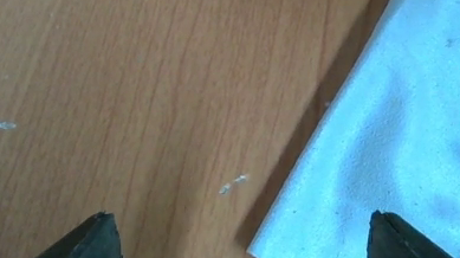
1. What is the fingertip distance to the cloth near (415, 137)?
8.8 cm
